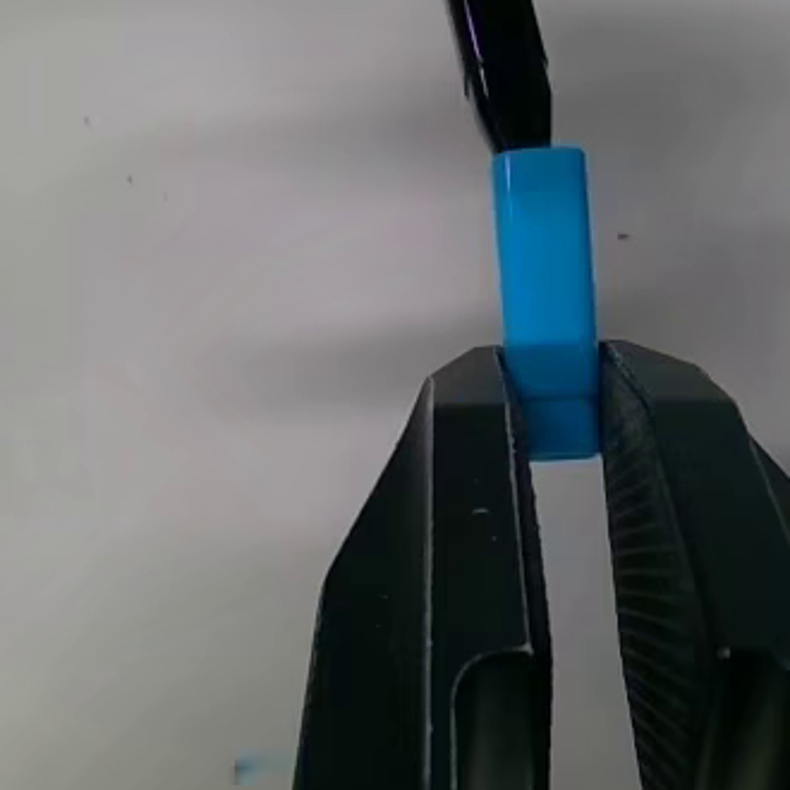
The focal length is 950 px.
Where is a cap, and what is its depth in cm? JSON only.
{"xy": [542, 274], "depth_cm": 9.9}
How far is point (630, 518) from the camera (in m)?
0.082
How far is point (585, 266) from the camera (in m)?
0.099
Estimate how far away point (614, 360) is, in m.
0.091
